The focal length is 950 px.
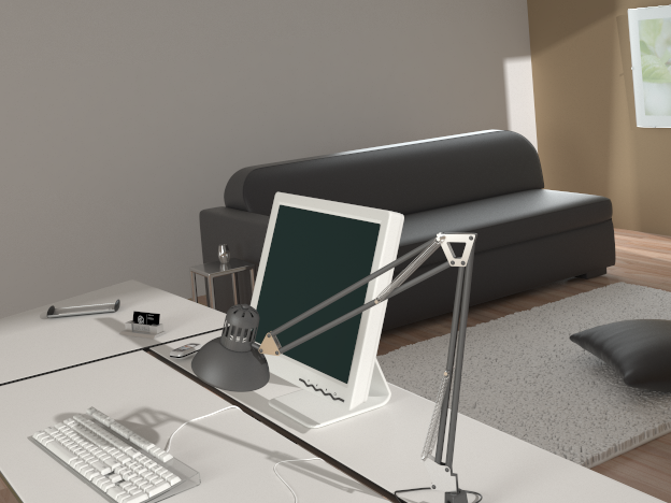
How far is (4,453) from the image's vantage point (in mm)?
2005

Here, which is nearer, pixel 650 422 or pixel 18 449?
pixel 18 449

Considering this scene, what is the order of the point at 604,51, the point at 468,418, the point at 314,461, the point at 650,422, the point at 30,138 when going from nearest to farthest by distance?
the point at 314,461 < the point at 468,418 < the point at 650,422 < the point at 30,138 < the point at 604,51

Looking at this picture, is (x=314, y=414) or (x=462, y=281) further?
(x=314, y=414)

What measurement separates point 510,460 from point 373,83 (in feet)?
16.2

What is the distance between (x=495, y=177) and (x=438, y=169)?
0.41 m

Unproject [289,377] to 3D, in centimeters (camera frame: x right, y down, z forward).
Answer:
(-9, 26, 204)

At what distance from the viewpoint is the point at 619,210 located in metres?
6.78

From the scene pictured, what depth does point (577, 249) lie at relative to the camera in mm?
5413

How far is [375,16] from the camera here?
6398 millimetres

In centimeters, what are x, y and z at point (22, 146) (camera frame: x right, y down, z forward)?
(-174, -58, 528)

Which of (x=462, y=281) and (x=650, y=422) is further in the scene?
(x=650, y=422)

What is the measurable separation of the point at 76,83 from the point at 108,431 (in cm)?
376

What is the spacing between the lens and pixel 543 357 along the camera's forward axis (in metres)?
4.24

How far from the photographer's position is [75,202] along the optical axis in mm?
5490

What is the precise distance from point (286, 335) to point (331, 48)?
14.6 ft

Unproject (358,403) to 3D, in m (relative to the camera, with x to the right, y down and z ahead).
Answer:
(0.04, 0.28, 1.85)

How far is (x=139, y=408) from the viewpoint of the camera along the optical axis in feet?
7.14

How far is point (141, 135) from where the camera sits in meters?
5.63

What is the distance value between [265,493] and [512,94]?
5.85 meters

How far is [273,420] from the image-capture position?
6.68 ft

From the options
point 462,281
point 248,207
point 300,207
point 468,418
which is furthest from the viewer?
point 248,207

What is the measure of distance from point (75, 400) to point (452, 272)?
9.63 ft
